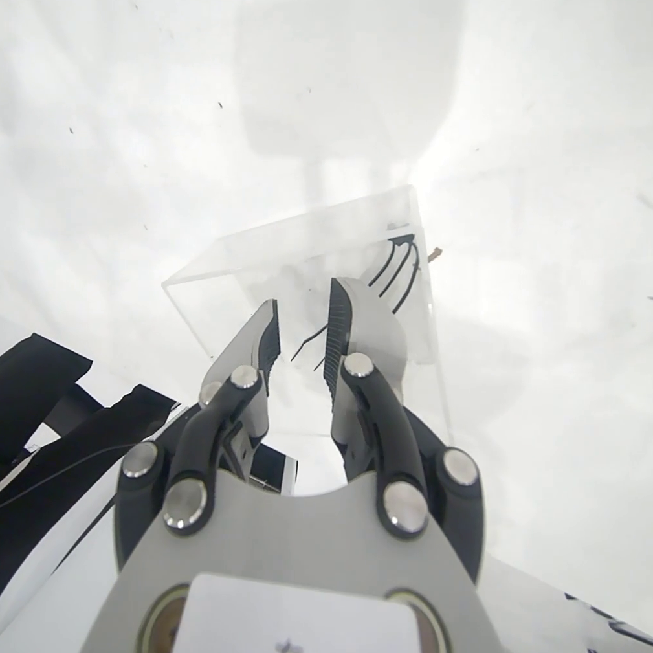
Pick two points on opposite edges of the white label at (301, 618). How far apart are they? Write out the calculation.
Physical size: about 3.7 cm
Edges: (181, 618), (416, 618)
Size in pixels = 416 - 181 = 235 px
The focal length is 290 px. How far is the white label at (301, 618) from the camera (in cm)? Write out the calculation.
Distance = focal length * physical size / size in pixels = 290 * 3.7 / 235 = 4.6 cm
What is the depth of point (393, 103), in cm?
9.0
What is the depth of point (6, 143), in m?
0.142
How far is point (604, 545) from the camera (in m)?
0.178
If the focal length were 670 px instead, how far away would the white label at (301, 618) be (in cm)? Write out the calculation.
Distance = focal length * physical size / size in pixels = 670 * 3.7 / 235 = 10.5 cm
